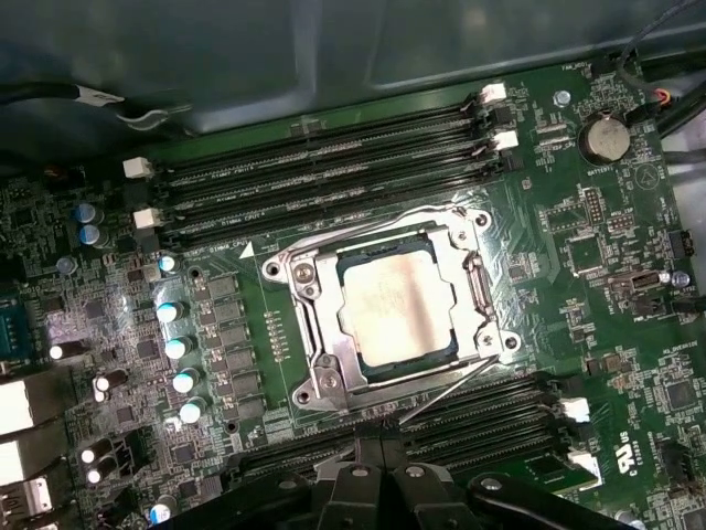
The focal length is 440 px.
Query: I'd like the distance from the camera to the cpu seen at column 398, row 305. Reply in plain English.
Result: Its depth is about 7.2 inches.
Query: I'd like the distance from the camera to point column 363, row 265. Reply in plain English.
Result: Its depth is about 7.2 inches.
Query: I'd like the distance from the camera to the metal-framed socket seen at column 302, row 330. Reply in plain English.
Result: Its depth is about 7.2 inches.
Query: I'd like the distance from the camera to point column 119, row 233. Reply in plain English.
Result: Its depth is about 7.2 inches.
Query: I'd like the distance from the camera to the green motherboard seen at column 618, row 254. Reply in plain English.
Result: Its depth is about 7.9 inches.
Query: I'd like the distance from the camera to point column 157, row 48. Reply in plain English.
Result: Its depth is about 5.0 inches.
